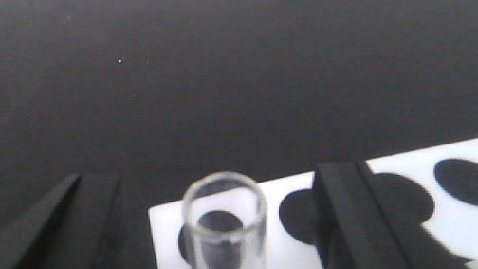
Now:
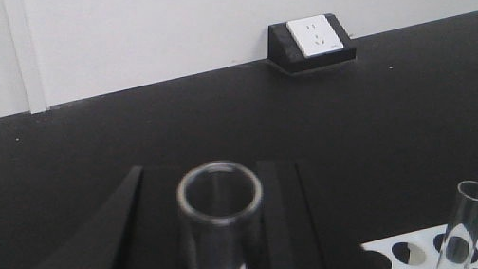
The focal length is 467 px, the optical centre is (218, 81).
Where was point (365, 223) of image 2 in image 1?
[436, 122]
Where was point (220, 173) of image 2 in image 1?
moved
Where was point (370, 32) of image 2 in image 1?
out of view
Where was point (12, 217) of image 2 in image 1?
out of view
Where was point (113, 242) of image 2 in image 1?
on the gripper
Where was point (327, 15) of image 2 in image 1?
out of view
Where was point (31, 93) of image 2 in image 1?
out of view
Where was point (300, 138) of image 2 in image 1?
[332, 15]
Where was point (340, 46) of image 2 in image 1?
out of view
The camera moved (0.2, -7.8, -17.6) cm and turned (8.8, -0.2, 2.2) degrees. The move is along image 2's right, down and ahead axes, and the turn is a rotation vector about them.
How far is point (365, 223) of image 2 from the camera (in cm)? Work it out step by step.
Match in image 1: (436, 122)
Lens distortion: small
Corrected for the turn = (436, 122) rotated by (-8.8, 0.2, -2.2) degrees = (446, 187)
Disparity in x = 446 - 365 = 81 px
Pixels from centre = 446 - 218 = 228 px
Depth = (focal length × move right - pixels from centre × move ahead) / disparity = (467 × 0.2 - 228 × (-17.6)) / 81 = (93.4 - (-4012.8)) / 81 = 4106.2 / 81 = 50.7 cm
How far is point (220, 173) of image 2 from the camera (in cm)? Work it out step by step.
Match in image 1: it moved, so can't triangulate
Depth ≈ 10.0 cm
